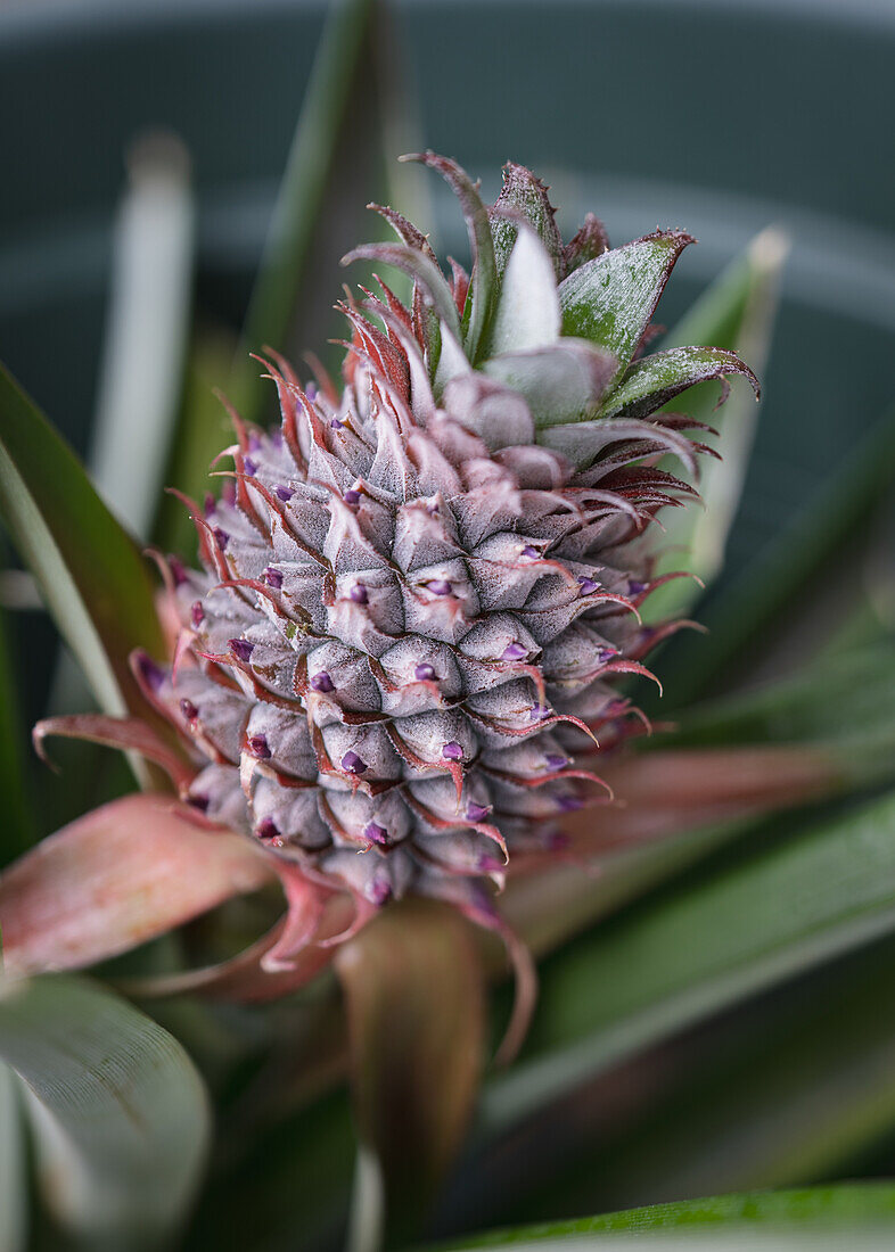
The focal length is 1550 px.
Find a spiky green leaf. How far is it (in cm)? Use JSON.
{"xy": [671, 378], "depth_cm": 18.1}
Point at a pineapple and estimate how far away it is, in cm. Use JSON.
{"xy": [436, 566], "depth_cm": 18.4}
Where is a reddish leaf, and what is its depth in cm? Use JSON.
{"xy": [413, 1039], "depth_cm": 22.2}
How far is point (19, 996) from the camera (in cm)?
17.1
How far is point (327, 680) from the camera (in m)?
0.185
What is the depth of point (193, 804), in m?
0.208
